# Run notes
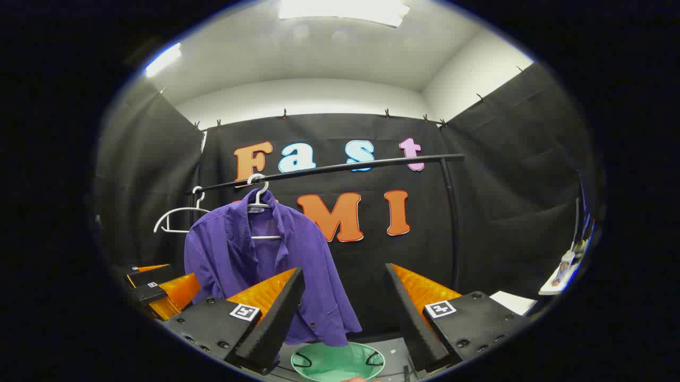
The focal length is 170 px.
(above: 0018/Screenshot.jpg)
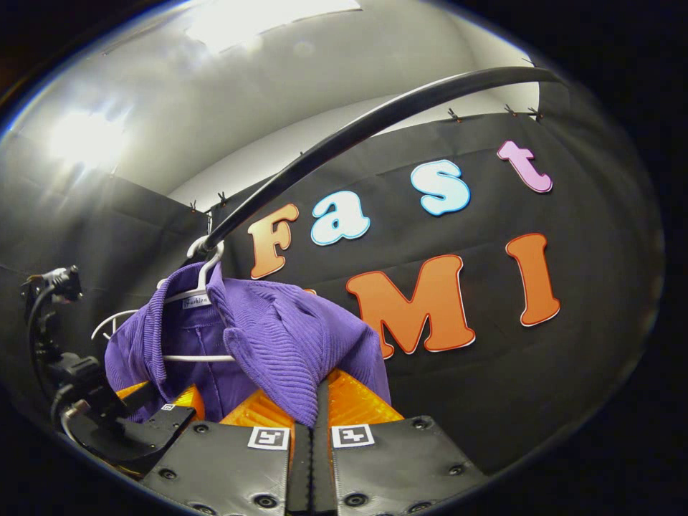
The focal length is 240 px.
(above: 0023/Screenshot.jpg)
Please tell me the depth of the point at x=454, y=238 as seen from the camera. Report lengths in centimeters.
67.4 centimetres

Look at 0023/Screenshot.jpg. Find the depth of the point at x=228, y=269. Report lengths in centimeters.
103.4 centimetres

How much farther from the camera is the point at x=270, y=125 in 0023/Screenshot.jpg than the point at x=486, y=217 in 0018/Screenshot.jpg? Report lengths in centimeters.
80.0 centimetres

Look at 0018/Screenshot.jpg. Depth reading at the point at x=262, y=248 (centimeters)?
43.0 centimetres

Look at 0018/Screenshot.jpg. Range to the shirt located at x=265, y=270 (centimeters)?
41.4 centimetres

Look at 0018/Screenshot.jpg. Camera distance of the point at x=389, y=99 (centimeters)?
183.7 centimetres

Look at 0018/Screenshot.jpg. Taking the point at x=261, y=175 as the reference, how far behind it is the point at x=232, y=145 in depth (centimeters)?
57.1 centimetres

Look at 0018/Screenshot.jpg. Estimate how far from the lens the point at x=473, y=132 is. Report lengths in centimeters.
98.7 centimetres

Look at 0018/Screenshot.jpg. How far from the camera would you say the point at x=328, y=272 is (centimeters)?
50.0 centimetres

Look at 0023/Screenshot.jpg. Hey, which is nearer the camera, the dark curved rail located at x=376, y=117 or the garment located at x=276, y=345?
the garment

